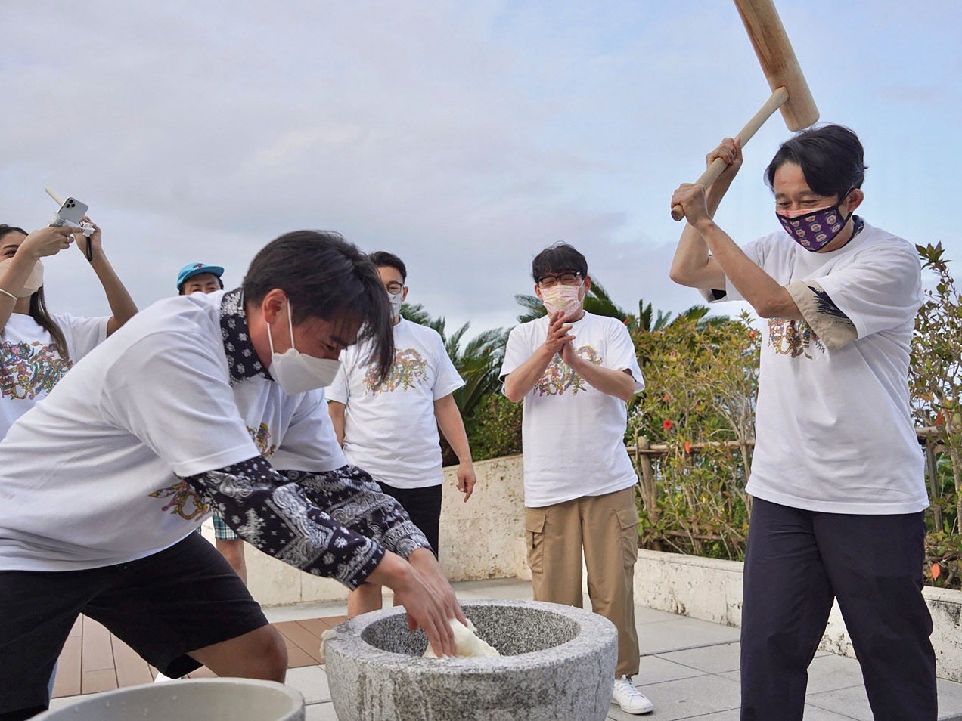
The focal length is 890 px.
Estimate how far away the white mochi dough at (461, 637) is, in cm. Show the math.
Endpoints: (423, 655), (500, 654)
Actual size ~ 17.1 cm
Size in the image = sqrt((500 - 423)**2 + (655 - 654)**2) = 77 px
Distance = focal length * actual size / size in the image = 890 * 17.1 / 77 = 197.6 cm
